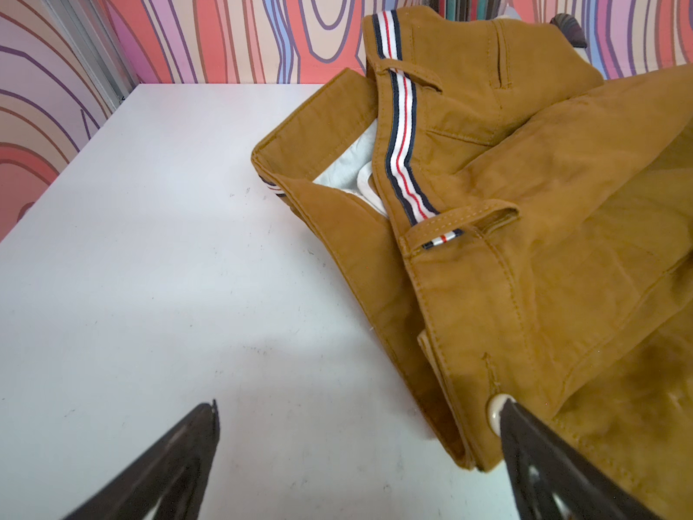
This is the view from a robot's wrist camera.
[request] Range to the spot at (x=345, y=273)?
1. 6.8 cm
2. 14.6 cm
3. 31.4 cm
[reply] 2.
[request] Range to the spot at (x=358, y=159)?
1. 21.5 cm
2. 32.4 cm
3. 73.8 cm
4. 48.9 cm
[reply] 1.
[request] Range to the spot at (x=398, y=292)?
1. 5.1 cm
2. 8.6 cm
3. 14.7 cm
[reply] 3.
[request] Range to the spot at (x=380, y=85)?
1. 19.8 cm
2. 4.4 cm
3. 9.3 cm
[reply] 1.
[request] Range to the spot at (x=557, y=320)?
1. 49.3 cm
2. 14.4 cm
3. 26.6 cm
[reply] 2.
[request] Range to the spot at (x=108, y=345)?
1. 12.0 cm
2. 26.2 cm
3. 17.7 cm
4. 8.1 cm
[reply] 3.
